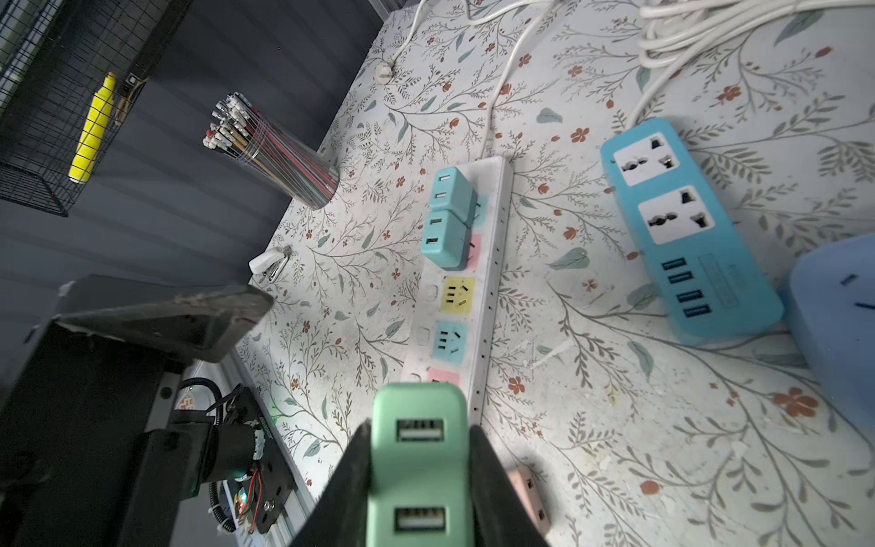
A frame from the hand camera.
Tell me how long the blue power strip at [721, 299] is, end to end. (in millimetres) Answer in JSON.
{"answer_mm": 158}
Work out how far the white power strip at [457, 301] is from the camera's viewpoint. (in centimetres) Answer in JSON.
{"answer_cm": 29.5}
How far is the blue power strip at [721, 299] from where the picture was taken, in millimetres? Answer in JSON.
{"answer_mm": 187}
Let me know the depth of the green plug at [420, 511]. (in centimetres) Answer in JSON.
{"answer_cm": 7.5}
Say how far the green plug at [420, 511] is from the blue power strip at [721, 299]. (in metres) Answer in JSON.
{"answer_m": 0.217}
